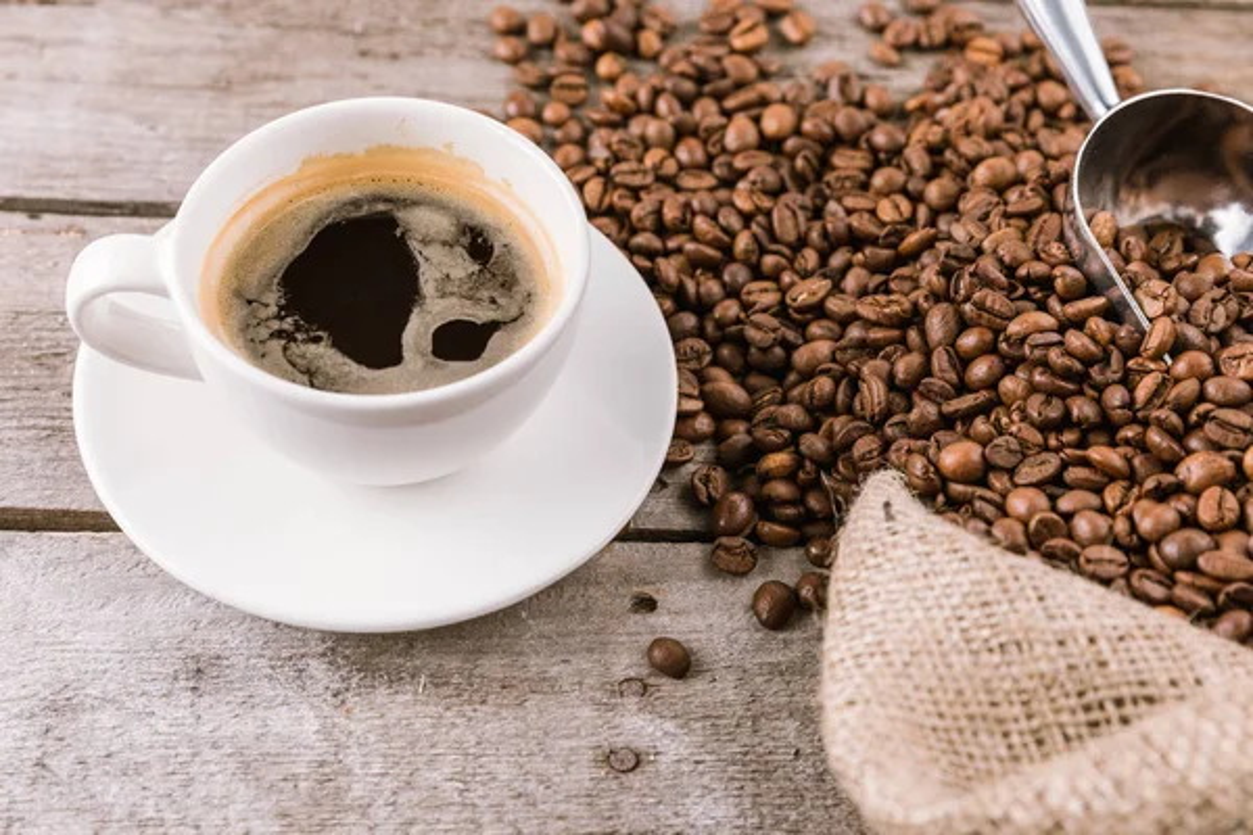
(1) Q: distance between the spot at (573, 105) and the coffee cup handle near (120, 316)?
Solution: 20.4 centimetres
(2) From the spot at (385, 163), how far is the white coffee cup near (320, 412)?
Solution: 9.2 centimetres
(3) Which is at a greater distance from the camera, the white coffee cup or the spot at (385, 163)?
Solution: the spot at (385, 163)
